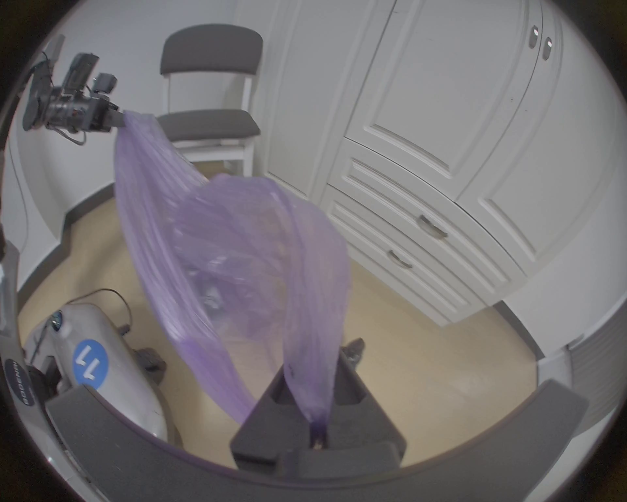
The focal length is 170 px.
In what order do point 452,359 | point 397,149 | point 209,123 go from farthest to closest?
1. point 452,359
2. point 397,149
3. point 209,123

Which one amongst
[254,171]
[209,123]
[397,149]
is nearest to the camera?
[209,123]

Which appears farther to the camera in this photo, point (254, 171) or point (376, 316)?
point (254, 171)

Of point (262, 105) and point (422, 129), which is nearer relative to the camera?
point (422, 129)

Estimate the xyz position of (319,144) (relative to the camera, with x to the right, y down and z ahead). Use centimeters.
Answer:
(2.0, -38.9, 54.9)

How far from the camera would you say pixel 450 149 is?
32.7 centimetres

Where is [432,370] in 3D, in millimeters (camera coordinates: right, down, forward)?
(479, 476, 505)

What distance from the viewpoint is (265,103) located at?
0.56 m

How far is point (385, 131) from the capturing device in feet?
1.33

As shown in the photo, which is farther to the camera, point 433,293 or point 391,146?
point 433,293

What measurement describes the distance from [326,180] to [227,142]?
37.3 cm

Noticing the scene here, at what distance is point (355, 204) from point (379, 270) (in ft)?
0.98

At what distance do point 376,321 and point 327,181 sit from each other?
569 mm

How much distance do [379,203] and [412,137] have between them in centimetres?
23.1

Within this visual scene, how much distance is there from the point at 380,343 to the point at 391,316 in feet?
0.43

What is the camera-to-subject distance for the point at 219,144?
37.5cm

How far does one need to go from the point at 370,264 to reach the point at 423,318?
35.6 centimetres

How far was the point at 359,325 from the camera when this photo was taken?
572mm

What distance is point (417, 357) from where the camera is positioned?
530 mm

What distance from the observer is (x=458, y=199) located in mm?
378

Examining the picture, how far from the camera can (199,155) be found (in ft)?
1.18

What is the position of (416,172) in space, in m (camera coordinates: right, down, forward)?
(0.297, -0.231, 0.415)

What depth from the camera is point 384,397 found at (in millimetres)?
421
